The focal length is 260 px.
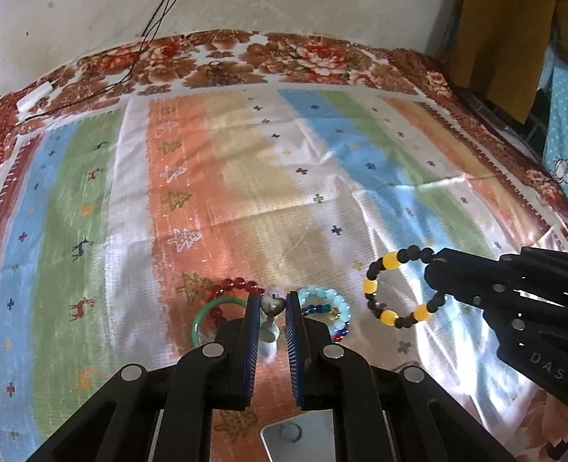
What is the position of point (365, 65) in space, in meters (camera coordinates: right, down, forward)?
(0.302, -0.600, 0.792)

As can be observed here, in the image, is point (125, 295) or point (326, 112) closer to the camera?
point (125, 295)

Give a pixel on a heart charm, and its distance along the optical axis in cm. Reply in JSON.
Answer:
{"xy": [271, 306], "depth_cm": 11.6}

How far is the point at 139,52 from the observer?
2.051 feet

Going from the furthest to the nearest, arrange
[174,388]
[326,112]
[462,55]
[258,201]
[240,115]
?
[462,55], [326,112], [240,115], [258,201], [174,388]

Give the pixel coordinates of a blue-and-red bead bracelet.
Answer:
(336,332)

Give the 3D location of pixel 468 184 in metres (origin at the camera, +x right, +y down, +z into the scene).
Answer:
(0.428, -0.110, 0.496)

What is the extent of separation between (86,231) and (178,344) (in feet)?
0.68

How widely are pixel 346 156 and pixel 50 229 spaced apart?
0.51 meters

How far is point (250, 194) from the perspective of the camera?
36.6 centimetres

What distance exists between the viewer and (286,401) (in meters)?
0.21

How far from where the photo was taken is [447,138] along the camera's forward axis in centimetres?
63.8

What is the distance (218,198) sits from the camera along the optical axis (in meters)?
0.35

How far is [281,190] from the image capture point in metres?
0.38

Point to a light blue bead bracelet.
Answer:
(326,302)

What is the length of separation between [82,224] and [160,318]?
190 mm

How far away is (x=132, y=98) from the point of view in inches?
20.21

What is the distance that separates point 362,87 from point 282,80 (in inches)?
11.00

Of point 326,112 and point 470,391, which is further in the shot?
point 326,112

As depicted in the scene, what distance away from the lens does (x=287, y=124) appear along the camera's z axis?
0.50 metres
